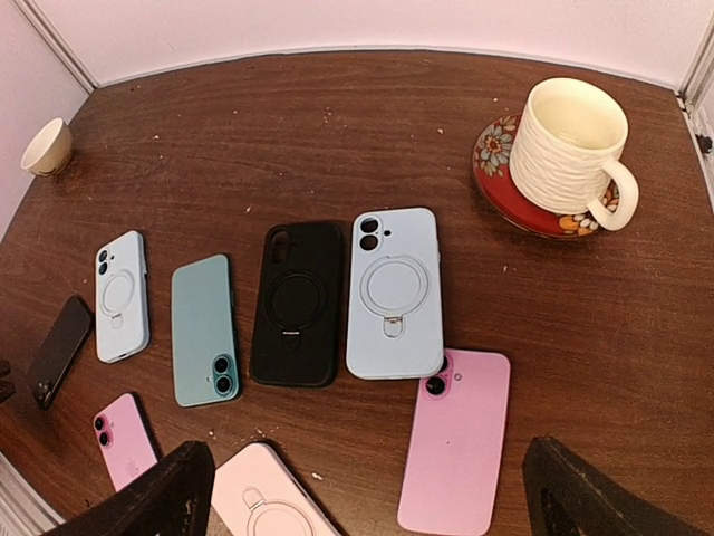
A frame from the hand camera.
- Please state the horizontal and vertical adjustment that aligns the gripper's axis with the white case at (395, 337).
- Right by 2.3 cm, then down by 7.9 cm.
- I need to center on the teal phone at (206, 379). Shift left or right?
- Left.
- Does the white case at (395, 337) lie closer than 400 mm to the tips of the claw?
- Yes.
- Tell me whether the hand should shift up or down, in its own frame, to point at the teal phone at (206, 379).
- Down.
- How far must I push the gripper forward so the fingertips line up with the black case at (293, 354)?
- 18.6 cm.
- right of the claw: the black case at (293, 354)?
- No.
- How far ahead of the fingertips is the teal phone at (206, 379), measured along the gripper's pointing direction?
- 18.1 cm.
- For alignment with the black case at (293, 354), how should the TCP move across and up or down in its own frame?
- Left by 5.9 cm, then down by 10.2 cm.
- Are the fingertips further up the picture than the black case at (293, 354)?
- No.
